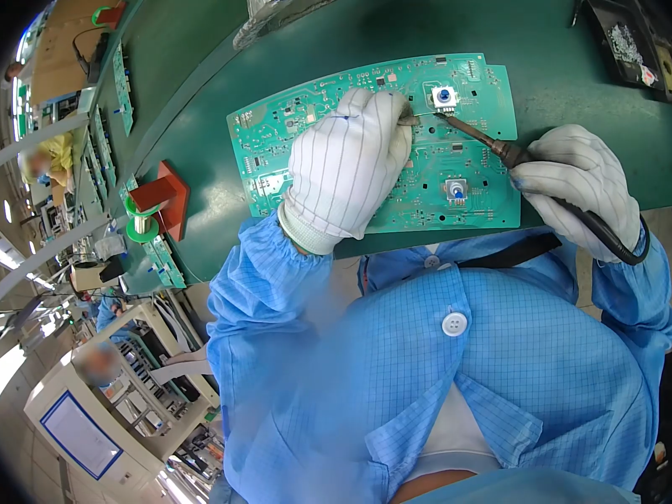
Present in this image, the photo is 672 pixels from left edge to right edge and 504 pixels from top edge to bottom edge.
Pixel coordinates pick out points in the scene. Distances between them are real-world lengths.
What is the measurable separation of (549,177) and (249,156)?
28.4 cm

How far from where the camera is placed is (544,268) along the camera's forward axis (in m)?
0.251

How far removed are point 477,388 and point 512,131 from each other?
0.211 meters

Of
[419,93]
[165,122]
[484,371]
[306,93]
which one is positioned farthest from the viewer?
[165,122]

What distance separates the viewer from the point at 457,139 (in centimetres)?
19.1

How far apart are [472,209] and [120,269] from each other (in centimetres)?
125.8

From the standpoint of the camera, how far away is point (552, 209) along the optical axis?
13.8 centimetres

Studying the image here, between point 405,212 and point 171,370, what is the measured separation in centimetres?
115.2

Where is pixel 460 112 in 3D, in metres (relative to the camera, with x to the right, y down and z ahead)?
(0.104, -0.120, 0.179)

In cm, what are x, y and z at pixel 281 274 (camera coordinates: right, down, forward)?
(-4.6, 1.9, 21.2)

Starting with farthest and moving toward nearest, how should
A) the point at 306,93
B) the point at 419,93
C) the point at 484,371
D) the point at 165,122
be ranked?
the point at 165,122, the point at 306,93, the point at 419,93, the point at 484,371

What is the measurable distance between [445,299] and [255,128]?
0.840 ft

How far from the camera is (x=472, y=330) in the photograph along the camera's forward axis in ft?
0.563

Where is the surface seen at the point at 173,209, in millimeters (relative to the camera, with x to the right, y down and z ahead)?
(-311, -83, 419)

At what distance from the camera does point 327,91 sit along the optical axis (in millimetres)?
211

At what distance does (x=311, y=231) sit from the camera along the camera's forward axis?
7.90 inches

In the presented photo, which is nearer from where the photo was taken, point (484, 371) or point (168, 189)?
point (484, 371)

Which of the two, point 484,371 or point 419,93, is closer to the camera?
point 484,371

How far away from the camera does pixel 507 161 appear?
15.1cm

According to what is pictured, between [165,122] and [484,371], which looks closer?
[484,371]

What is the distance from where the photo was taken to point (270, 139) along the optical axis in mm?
253

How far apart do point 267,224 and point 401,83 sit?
17.2 centimetres

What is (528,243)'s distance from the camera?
26.0 centimetres
